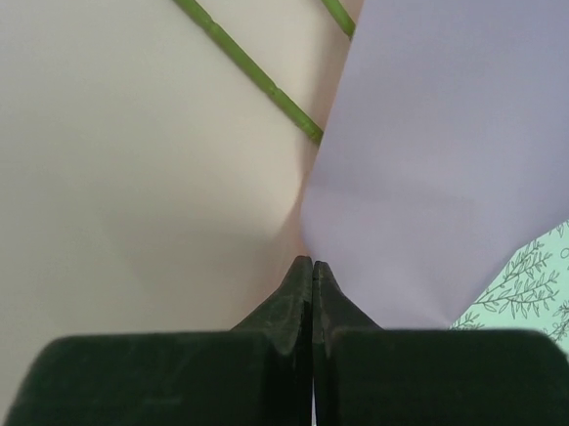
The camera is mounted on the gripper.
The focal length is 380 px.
<question>Is the lilac paper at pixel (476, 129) on the gripper's line, within 4 cm? True or false?</question>
<answer>false</answer>
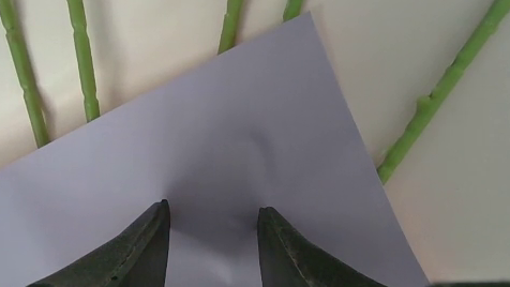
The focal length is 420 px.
<question>Is the green stalk at pixel (16, 42) on the gripper's line, within 4 cm? True or false?</question>
<answer>false</answer>
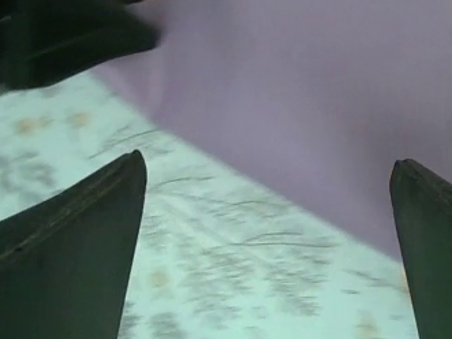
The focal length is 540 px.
<question>Is the lilac sheet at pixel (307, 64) on the gripper's line, within 4 cm? True or false?</question>
<answer>false</answer>
